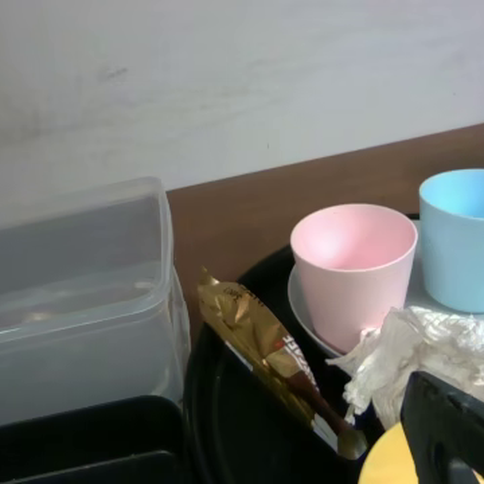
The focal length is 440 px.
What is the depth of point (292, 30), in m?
0.541
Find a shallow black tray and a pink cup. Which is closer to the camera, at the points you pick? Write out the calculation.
Shallow black tray: pixel (254, 445), depth ≈ 26.3 cm
Pink cup: pixel (352, 241), depth ≈ 30.5 cm
Comparison: 26.3 < 30.5
Answer: shallow black tray
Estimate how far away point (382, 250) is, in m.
0.295
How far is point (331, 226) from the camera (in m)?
0.304
